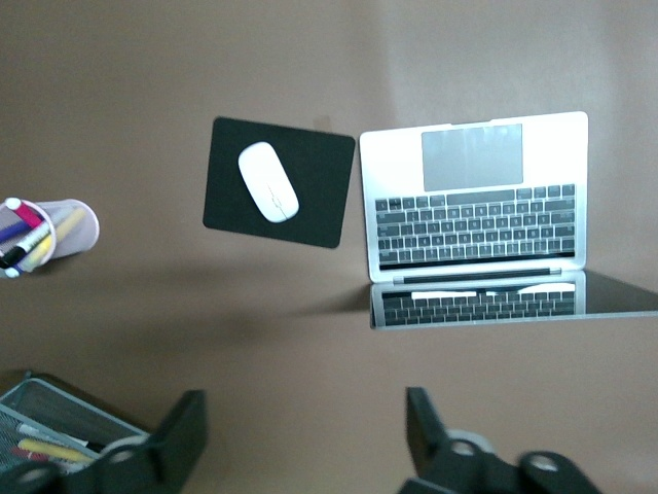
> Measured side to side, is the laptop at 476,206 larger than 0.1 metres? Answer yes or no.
yes
